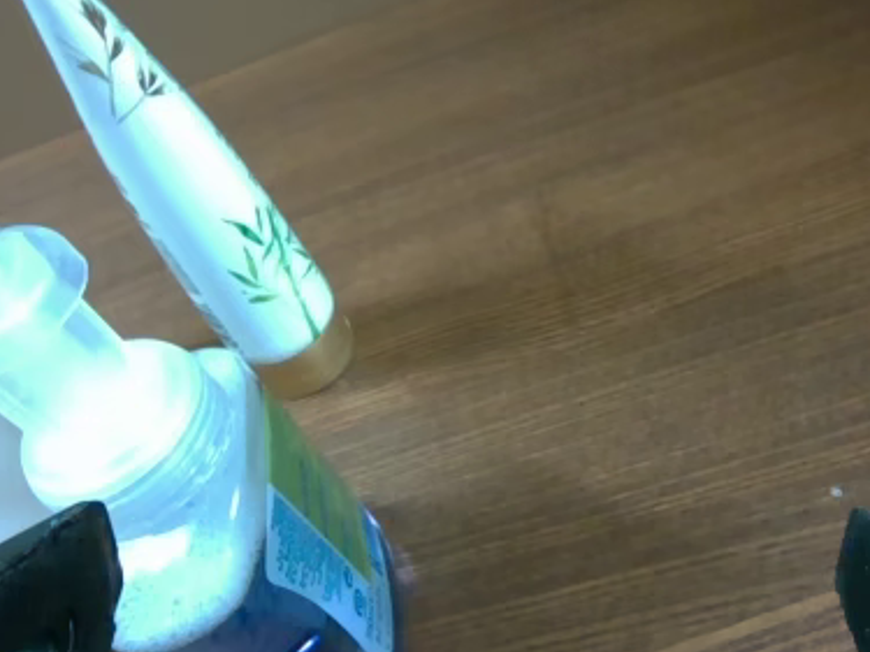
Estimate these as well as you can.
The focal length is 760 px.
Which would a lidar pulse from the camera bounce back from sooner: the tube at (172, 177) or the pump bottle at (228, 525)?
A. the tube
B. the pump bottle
B. the pump bottle
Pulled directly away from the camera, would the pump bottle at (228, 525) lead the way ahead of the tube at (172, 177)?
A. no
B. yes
A. no
